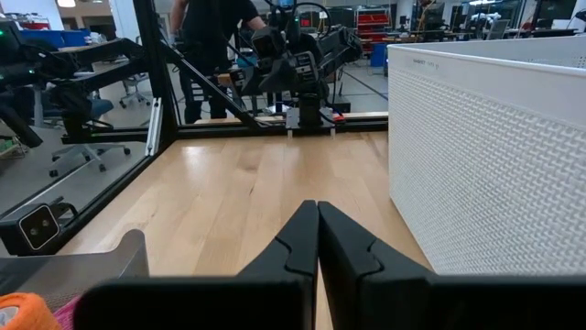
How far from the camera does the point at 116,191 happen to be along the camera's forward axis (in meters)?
0.513

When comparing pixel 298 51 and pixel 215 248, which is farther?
pixel 298 51

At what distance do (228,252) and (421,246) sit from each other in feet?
0.731

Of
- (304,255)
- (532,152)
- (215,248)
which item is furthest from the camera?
(215,248)

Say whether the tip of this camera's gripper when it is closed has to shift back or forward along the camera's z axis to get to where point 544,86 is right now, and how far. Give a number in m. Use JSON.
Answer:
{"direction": "forward", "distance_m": 0.030}

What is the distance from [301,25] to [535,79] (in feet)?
1.819

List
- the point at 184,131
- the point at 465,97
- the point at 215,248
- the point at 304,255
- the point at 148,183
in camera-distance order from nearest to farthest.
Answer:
1. the point at 304,255
2. the point at 465,97
3. the point at 215,248
4. the point at 148,183
5. the point at 184,131

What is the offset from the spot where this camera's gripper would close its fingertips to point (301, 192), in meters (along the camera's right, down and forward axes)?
(0.005, 0.028, 0.373)

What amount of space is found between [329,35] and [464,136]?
570mm

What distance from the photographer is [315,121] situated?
0.743 m

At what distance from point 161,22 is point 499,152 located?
724 mm

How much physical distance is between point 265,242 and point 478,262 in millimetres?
228

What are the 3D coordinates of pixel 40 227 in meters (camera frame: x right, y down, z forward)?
(-0.305, 0.078, 0.358)

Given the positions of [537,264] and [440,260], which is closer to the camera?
[537,264]

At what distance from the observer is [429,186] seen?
0.294 m

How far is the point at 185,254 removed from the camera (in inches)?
13.79

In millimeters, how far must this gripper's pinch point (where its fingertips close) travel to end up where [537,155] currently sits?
123

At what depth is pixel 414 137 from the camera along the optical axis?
322 mm

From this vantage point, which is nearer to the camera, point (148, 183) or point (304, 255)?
point (304, 255)

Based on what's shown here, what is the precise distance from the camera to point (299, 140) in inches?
27.86

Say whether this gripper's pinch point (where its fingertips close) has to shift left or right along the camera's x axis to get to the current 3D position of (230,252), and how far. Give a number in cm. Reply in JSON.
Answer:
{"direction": "left", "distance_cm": 8.3}

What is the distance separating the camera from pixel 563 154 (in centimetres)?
13.4

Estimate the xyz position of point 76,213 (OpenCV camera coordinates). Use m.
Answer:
(-0.316, 0.073, 0.432)

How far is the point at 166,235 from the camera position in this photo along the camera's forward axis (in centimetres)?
39.1

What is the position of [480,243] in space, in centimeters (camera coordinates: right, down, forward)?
(13.7, 5.8, 21.4)

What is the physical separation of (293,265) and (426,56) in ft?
0.863

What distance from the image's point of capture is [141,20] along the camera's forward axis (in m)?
0.650
